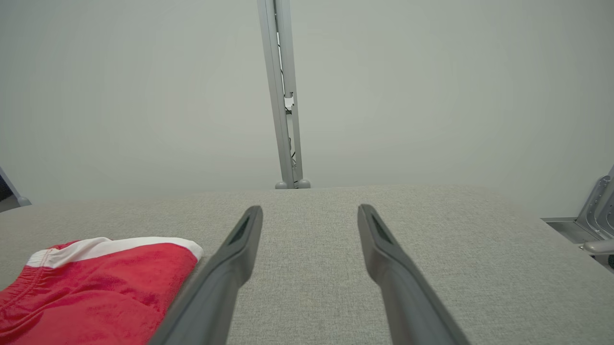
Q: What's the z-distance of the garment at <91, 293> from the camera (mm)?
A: 199
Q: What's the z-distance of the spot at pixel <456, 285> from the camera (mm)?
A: 235
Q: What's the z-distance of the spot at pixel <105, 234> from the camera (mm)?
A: 344
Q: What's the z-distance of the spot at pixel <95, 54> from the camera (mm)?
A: 603
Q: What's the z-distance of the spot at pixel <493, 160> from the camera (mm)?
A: 680
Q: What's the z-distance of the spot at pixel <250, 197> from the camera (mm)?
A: 424
